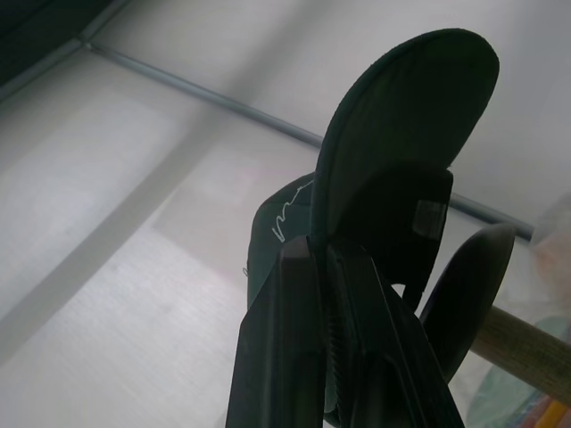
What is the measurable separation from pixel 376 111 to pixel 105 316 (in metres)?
0.74

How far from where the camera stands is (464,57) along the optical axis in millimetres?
114

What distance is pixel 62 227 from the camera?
0.78 meters

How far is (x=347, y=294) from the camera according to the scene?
7.0cm

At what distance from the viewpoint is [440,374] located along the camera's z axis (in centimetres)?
6.2

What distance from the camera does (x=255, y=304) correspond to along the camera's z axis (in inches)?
2.87

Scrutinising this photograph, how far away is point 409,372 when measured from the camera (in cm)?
6.1

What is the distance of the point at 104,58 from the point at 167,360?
0.85 metres

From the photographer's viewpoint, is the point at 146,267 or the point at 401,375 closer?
the point at 401,375

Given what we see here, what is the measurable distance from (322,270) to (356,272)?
14mm

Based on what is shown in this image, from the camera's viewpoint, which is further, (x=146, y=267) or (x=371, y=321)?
(x=146, y=267)

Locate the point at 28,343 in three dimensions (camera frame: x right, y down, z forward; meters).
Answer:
(-0.494, 0.247, 0.668)

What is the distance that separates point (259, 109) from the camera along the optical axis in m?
0.87

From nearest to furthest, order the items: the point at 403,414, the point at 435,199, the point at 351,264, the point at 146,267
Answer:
the point at 403,414 → the point at 351,264 → the point at 435,199 → the point at 146,267

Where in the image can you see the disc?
[464, 299]

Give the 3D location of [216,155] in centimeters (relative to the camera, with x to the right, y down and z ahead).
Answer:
(-16.5, -14.4, 84.2)

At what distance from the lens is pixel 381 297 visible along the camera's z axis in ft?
0.23

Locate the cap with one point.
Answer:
(401, 134)

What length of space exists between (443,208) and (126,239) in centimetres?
73.7
